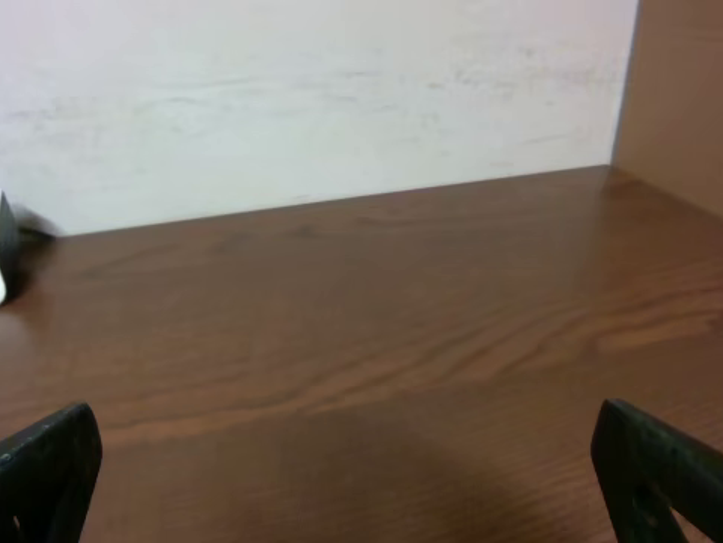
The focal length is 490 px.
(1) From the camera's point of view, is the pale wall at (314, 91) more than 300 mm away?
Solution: yes
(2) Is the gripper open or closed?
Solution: Open
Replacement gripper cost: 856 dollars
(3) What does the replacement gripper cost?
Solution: 856 dollars
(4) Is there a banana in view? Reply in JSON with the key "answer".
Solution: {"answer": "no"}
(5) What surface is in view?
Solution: A brown wood-grain surface
